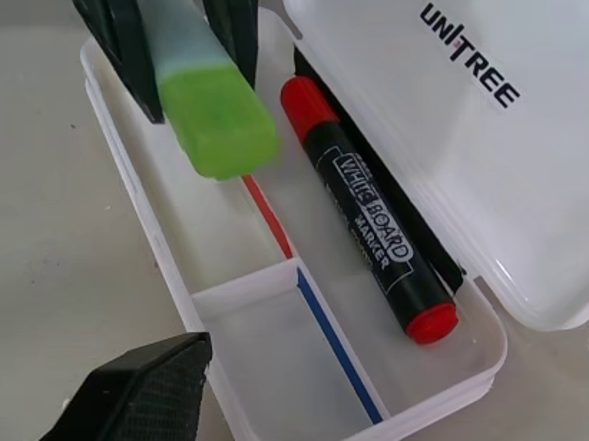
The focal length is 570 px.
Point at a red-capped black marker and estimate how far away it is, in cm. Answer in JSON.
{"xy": [422, 305], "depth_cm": 16.2}
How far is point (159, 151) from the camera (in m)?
0.20
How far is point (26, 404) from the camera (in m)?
0.15
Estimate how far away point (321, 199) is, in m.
0.20
